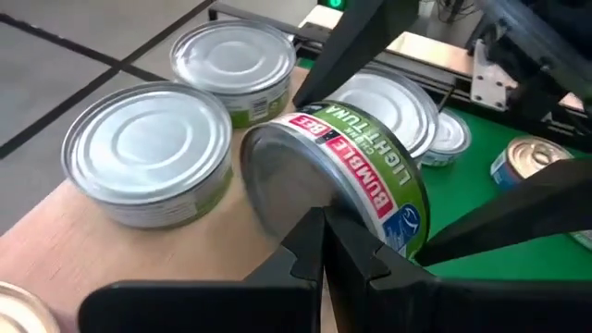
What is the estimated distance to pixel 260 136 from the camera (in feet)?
0.418

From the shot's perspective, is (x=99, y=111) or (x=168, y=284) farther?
(x=99, y=111)

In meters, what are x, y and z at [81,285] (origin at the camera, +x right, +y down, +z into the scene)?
(-0.099, 0.053, 0.135)

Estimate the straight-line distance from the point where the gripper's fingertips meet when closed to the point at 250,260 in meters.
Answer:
0.064

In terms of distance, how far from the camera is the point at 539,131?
43.0 centimetres

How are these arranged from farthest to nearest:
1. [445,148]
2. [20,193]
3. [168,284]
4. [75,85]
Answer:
[75,85] > [20,193] > [445,148] > [168,284]

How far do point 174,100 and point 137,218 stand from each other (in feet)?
0.226

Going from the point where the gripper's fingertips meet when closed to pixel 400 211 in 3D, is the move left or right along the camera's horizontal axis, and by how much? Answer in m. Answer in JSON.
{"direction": "right", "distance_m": 0.027}

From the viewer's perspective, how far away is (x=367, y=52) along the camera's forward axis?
0.439 ft

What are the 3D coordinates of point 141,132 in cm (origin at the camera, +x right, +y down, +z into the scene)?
(-8.1, -1.9, 15.5)

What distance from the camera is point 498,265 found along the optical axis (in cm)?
31.5

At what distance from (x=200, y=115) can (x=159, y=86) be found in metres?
0.033

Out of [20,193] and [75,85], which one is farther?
[75,85]

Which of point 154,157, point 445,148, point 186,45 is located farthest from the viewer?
point 445,148

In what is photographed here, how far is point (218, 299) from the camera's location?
0.034 m

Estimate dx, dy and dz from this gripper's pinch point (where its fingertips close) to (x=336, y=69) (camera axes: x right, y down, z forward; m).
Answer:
(0.006, -0.062, 0.021)

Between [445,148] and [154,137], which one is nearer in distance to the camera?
[154,137]

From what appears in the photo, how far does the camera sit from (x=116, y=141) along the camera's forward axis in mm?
151

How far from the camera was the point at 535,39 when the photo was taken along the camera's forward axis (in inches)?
3.95

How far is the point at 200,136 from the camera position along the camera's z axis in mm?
159

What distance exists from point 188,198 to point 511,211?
0.438 ft

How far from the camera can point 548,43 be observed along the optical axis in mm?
99

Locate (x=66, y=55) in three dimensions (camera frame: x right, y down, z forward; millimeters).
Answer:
(-1376, -669, 1753)

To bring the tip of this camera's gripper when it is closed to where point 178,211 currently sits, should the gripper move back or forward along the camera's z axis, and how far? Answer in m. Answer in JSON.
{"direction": "forward", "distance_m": 0.039}

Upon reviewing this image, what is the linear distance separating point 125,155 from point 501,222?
0.163 meters

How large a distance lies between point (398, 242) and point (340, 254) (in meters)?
0.038

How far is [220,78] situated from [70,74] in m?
1.976
